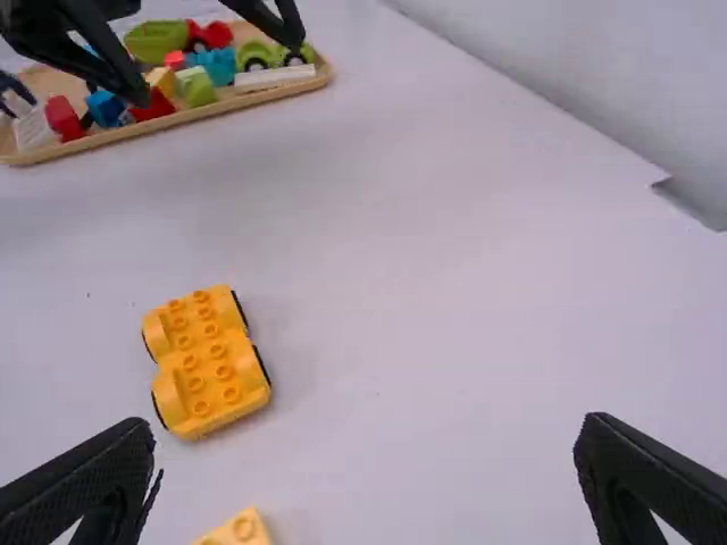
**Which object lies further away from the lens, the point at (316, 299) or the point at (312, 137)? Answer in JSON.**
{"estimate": "point at (312, 137)"}

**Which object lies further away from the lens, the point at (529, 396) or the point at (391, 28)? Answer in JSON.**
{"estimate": "point at (391, 28)"}

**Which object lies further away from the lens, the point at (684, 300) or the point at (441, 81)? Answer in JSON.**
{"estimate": "point at (441, 81)"}

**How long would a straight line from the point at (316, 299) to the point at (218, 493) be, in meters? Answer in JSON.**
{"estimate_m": 0.133}

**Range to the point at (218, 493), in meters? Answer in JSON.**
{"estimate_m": 0.226}

